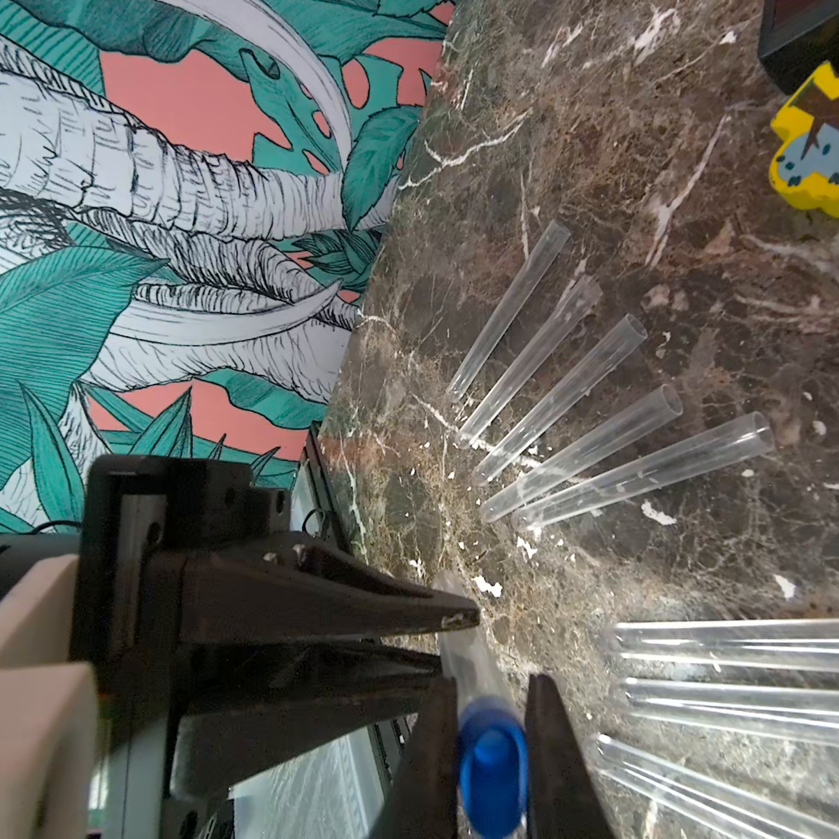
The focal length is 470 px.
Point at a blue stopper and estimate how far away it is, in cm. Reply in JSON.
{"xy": [493, 747], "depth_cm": 8.4}
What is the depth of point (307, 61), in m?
0.565
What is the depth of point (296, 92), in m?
0.572
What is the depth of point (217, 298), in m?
0.625
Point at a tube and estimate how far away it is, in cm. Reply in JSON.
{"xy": [554, 240], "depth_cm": 31.0}
